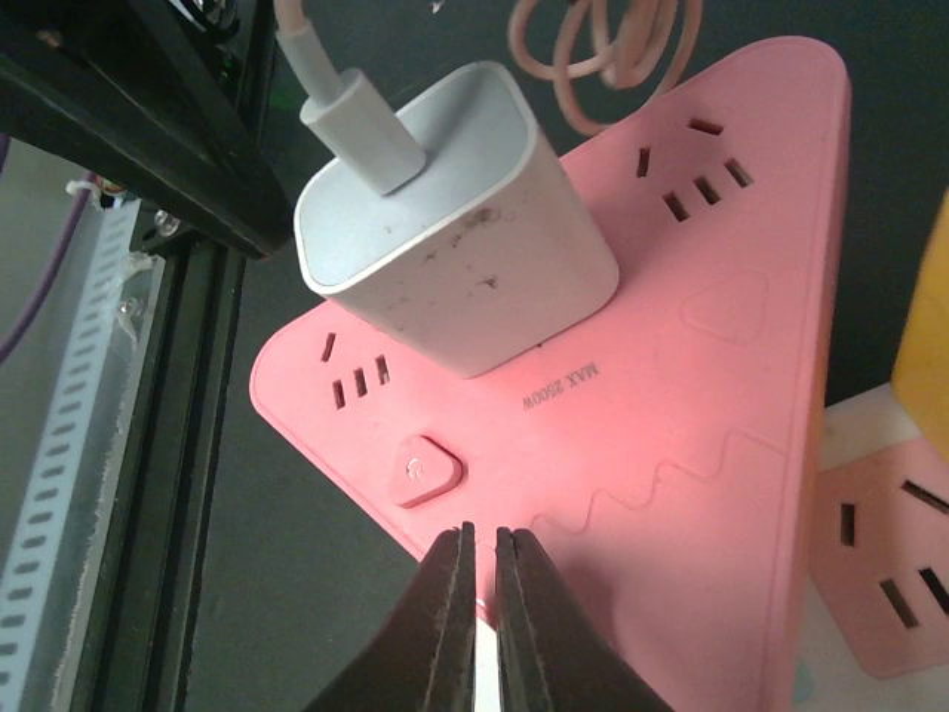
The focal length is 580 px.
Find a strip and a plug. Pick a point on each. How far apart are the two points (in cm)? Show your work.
Strip: pixel (888, 562), depth ≈ 10.1 cm
Plug: pixel (445, 266), depth ≈ 8.8 cm
Difference in the image plane ≈ 9.2 cm
Depth difference = 10.1 − 8.8 = 1.3 cm
Distance = √(difference in the image plane² + depth difference²) = √(9.2² + 1.3²) = 9.3 cm
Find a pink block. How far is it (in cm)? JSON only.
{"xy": [697, 416], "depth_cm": 9.7}
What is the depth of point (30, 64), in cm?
8.5
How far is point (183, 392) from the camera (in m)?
0.259
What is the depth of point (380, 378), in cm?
13.1
